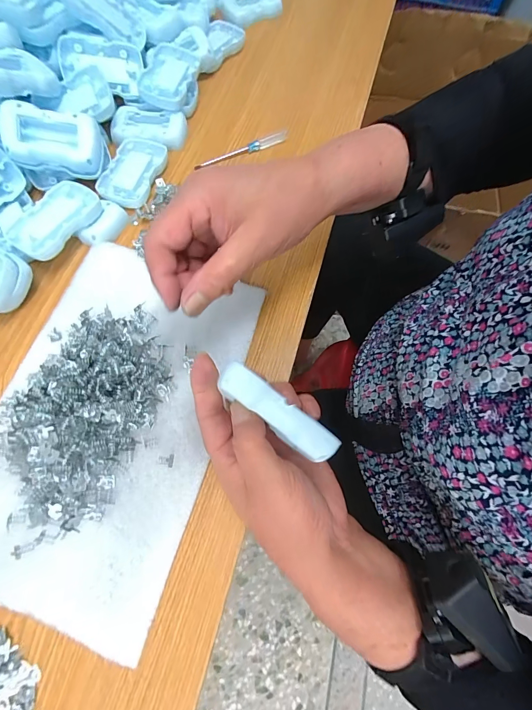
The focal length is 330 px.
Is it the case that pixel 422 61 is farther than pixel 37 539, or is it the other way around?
pixel 422 61

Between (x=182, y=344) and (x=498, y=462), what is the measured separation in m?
0.25

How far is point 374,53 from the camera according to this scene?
1.601 ft

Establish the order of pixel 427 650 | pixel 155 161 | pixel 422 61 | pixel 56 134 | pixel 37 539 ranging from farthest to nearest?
pixel 422 61 > pixel 155 161 > pixel 56 134 > pixel 37 539 > pixel 427 650

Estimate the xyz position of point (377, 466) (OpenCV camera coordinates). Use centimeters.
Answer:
(11.8, 11.8, 34.8)

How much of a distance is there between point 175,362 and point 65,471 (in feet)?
0.38

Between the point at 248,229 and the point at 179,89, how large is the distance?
32.2cm

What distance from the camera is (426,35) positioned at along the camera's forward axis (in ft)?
2.97

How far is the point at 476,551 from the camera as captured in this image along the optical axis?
0.875 feet

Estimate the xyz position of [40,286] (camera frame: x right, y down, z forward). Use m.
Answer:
(-0.229, -0.069, 0.335)

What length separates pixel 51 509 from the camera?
0.802ft

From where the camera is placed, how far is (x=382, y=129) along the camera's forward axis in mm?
248

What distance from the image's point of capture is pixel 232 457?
224mm

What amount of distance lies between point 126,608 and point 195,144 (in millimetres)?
479

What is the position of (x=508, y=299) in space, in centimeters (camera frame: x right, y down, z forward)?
(16.0, -3.7, 21.7)

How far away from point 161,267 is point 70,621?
25.4 centimetres

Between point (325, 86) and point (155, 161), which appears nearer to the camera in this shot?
point (155, 161)

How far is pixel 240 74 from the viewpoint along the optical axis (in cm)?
45.8

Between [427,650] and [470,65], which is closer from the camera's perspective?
[427,650]

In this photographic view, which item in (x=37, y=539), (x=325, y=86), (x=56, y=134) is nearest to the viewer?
(x=37, y=539)

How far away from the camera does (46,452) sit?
0.805 feet

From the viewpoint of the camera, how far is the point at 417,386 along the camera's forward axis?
291 millimetres

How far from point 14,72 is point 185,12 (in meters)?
0.26
